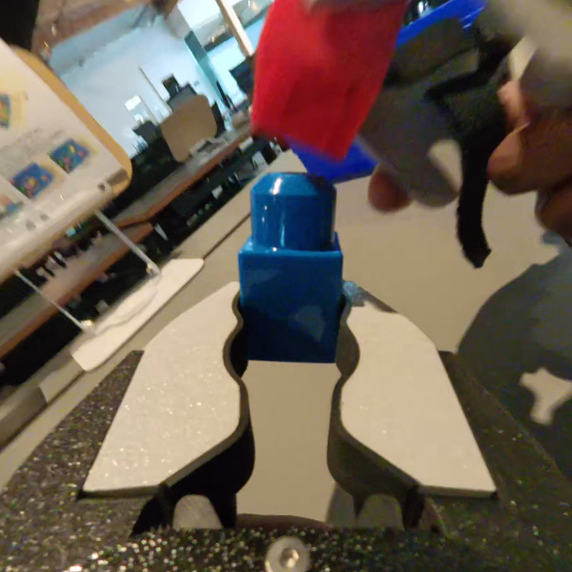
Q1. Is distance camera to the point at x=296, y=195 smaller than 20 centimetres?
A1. yes

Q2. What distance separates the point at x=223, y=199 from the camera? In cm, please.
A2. approximately 242.6 centimetres

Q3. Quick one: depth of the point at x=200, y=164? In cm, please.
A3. approximately 196.6 centimetres

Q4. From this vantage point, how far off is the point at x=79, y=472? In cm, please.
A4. approximately 6.2 centimetres

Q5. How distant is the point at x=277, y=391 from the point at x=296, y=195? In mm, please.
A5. approximately 177 millimetres

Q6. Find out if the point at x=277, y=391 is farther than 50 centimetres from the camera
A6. no

